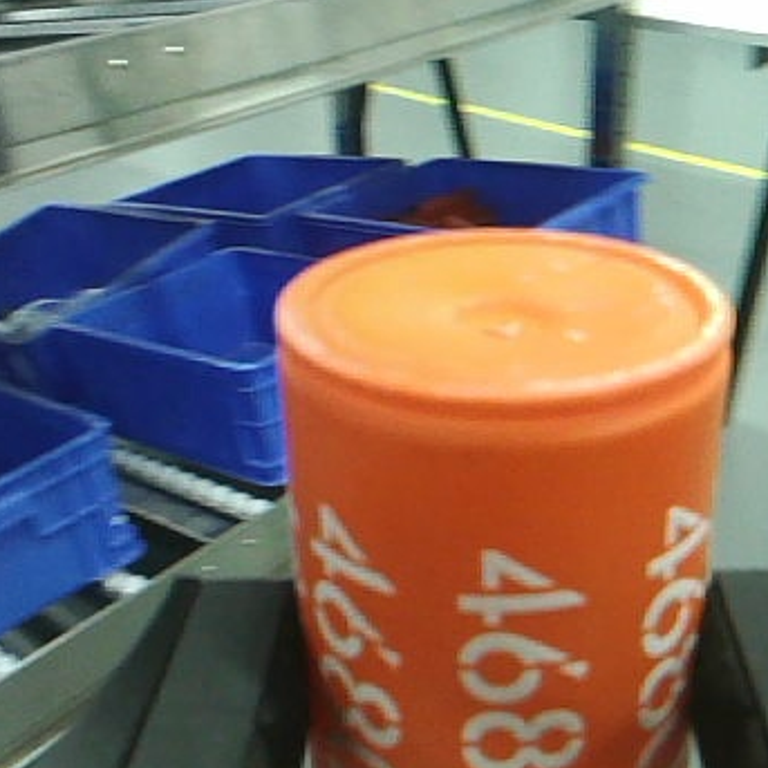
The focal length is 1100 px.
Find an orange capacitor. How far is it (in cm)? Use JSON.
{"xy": [500, 520], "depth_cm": 8.9}
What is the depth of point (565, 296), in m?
0.102
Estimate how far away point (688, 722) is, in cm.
10.9
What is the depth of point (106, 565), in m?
1.158
